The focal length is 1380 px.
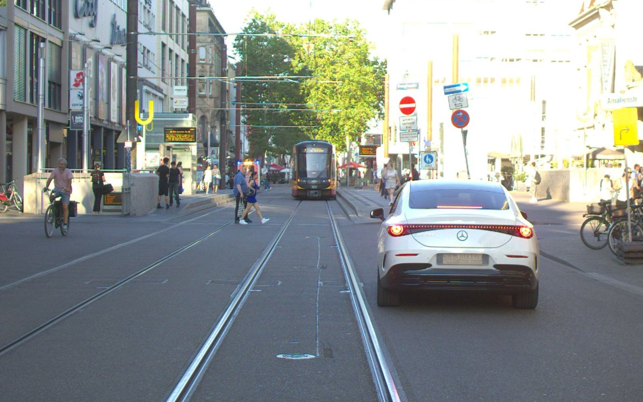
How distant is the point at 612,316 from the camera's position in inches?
604

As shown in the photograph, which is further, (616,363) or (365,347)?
(365,347)

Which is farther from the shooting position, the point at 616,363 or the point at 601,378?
the point at 616,363

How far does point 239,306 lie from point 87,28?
206 feet

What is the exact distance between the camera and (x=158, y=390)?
32.2ft

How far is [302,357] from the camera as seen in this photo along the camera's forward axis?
1148 cm

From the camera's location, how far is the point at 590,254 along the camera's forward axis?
26.3m

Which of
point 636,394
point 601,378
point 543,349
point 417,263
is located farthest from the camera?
point 417,263

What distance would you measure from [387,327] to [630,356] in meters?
2.86

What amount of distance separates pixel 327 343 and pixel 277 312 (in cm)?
279

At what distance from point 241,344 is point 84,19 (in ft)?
215

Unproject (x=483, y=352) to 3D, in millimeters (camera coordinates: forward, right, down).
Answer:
(12036, 1409, 1310)

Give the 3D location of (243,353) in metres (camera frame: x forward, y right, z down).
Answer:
(11.72, -0.65, 1.28)

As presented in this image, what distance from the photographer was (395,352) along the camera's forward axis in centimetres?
1191

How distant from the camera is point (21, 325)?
13.9 meters

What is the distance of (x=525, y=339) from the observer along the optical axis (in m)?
13.1

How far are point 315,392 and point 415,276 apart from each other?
16.5ft

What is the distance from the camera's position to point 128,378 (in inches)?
407

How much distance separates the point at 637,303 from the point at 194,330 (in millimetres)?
6218

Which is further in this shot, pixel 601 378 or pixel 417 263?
pixel 417 263

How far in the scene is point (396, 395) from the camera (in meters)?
9.98

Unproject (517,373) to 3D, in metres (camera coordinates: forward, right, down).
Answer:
(10.83, 1.53, 1.34)

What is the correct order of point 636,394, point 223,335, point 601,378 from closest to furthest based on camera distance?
point 636,394 → point 601,378 → point 223,335
